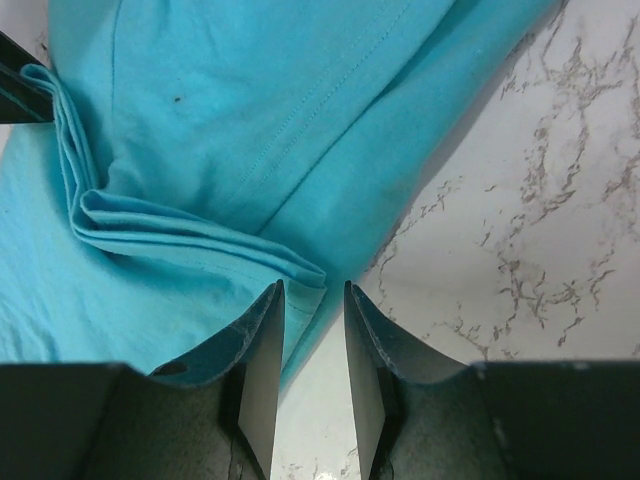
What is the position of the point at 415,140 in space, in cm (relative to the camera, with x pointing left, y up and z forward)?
(-3.5, 3.6, 14.0)

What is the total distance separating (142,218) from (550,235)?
159 mm

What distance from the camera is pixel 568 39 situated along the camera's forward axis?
4.88 inches

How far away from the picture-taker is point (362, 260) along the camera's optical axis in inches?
6.22

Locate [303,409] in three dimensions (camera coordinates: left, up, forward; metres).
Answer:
(0.007, -0.078, 0.181)

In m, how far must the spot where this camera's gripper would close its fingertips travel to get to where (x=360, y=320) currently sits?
0.043

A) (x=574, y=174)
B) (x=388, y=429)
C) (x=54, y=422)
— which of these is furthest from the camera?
(x=574, y=174)

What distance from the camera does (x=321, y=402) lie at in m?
0.176

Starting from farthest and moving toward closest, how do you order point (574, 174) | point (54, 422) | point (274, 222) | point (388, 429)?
point (274, 222), point (574, 174), point (388, 429), point (54, 422)

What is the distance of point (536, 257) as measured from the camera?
0.441 ft

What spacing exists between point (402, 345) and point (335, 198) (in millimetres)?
77

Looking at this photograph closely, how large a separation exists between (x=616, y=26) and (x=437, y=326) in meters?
0.113

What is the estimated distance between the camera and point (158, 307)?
0.603ft

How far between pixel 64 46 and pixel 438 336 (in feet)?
0.727

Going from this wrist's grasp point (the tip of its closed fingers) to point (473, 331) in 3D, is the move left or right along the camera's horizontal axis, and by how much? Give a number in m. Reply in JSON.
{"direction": "right", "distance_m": 0.060}

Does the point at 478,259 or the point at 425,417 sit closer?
the point at 425,417

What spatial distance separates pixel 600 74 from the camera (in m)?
0.122

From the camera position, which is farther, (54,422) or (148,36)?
(148,36)

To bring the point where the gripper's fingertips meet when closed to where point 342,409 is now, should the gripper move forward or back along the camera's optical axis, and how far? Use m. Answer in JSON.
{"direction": "forward", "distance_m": 0.023}

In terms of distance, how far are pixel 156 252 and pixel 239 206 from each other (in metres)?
0.042

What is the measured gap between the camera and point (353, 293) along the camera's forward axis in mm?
134

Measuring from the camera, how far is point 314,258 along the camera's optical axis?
161 millimetres

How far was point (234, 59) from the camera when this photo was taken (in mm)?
166

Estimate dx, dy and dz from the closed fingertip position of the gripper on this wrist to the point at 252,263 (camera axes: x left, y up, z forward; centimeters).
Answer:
(2.5, 1.1, 1.3)

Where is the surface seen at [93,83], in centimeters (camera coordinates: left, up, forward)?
(11.1, 7.8, 19.1)

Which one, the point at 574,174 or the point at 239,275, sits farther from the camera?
the point at 239,275
